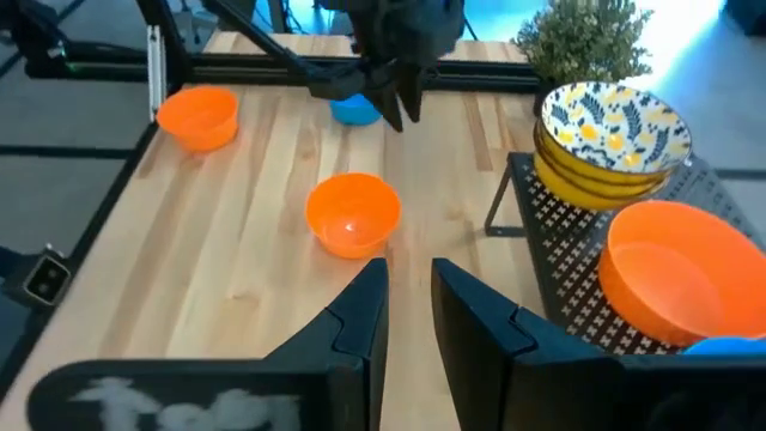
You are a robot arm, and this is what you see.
forward gap from the fingertips along the gripper's pointing direction to the orange bowl located at (682, 267): 19.7 cm
the cream patterned mini bowl located at (607, 121) along-axis offset from the jaw tips: 28.5 cm
the cream patterned mini bowl located at (607, 121) vertical alignment error from the tool axis, hand camera: Up 0.8 cm
the cream patterned mini bowl located at (607, 121) left-right relation to gripper: Right
the orange bowl located at (682, 267) offset from gripper (L/R): Right 24.7 cm
